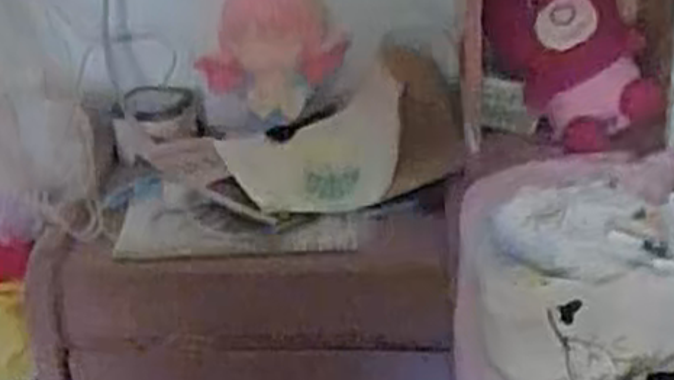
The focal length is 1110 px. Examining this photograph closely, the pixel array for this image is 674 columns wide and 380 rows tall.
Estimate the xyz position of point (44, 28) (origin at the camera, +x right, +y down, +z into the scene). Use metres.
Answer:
(-0.316, -0.175, 1.194)

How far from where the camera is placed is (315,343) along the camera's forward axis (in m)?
1.064

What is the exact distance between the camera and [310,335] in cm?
106.6

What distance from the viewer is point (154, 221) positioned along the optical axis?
1.162m

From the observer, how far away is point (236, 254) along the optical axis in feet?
3.640

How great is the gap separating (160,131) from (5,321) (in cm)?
28.1

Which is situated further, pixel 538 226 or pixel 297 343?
pixel 297 343

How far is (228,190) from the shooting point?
1141 mm

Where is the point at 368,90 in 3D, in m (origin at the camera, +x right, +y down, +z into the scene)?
(0.036, -0.112, 1.260)

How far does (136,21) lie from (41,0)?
10.8 cm

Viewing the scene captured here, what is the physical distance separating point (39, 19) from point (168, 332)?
379 millimetres

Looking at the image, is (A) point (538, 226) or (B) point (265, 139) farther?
(B) point (265, 139)

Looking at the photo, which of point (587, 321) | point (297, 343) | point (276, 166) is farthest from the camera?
point (276, 166)

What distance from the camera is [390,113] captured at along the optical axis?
1.171 m

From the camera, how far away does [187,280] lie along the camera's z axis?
1098 millimetres

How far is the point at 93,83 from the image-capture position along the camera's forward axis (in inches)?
47.60

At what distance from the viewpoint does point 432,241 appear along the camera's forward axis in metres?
1.106

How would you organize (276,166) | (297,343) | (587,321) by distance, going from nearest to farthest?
(587,321) < (297,343) < (276,166)

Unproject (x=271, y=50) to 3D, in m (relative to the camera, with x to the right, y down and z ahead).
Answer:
(-0.071, -0.153, 1.214)

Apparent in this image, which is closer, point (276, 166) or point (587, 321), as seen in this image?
point (587, 321)

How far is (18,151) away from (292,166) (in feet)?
0.933

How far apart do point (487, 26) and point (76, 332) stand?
56.9 cm
